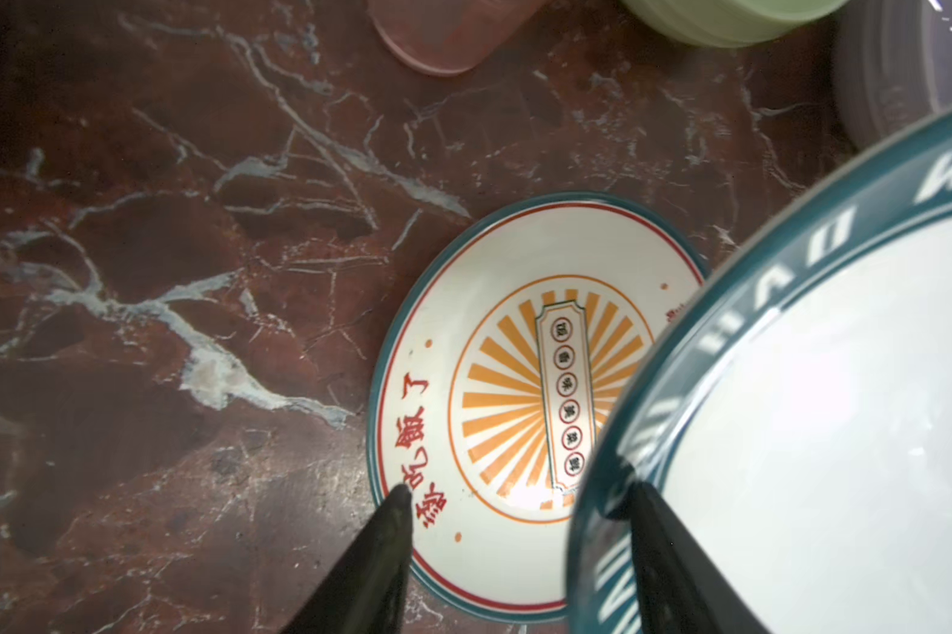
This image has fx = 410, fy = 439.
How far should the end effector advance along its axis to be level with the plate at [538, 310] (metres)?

0.120 metres

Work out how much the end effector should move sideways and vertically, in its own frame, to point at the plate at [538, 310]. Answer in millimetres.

Right by 12 millimetres / down by 25 millimetres

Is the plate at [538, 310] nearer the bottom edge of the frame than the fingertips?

No

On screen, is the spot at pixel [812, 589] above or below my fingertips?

Below

